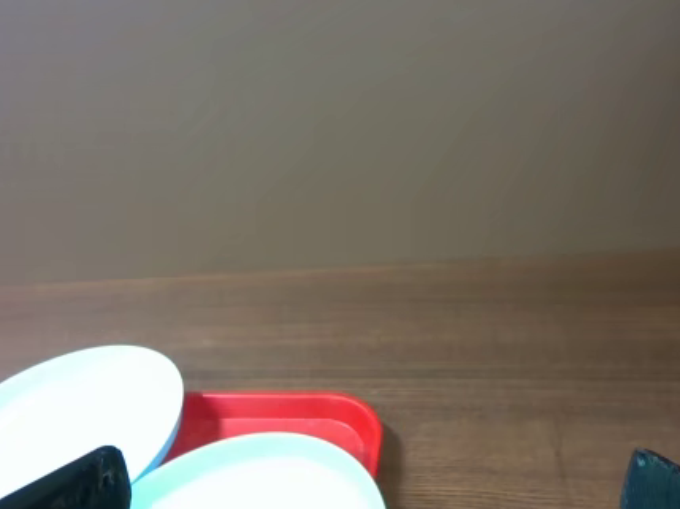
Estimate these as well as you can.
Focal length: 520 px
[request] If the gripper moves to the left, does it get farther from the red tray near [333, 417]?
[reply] No
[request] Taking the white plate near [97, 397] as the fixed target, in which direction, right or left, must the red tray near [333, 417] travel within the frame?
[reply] Left
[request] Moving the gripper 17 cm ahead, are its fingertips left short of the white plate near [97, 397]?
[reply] Yes
